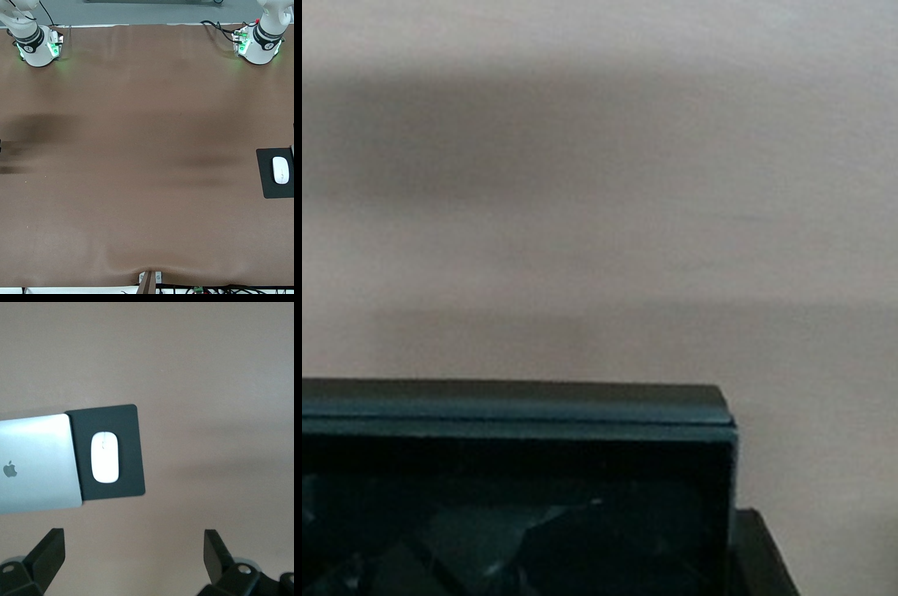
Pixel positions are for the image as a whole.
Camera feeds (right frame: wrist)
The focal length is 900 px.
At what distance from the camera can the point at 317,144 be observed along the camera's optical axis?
0.629 ft

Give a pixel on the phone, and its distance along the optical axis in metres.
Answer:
(490, 585), 0.137 metres

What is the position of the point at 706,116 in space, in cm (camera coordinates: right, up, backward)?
(2.2, 3.8, -18.8)

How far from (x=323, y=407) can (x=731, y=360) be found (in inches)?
3.95

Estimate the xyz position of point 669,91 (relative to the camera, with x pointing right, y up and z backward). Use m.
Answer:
(0.014, 0.043, -0.186)

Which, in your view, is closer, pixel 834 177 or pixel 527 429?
pixel 527 429

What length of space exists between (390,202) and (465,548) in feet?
0.286

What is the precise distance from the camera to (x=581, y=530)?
0.445ft

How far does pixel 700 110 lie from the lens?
0.188 metres

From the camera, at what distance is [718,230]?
195 mm

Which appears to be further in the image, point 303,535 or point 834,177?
point 834,177

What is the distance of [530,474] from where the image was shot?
0.133 m

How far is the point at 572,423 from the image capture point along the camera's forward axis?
133mm

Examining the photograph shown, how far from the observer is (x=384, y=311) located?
0.666 feet

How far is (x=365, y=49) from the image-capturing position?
0.607 feet

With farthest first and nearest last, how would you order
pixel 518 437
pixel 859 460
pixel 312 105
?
pixel 859 460 → pixel 312 105 → pixel 518 437

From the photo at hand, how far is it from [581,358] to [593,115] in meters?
0.055

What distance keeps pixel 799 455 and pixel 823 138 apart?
73mm
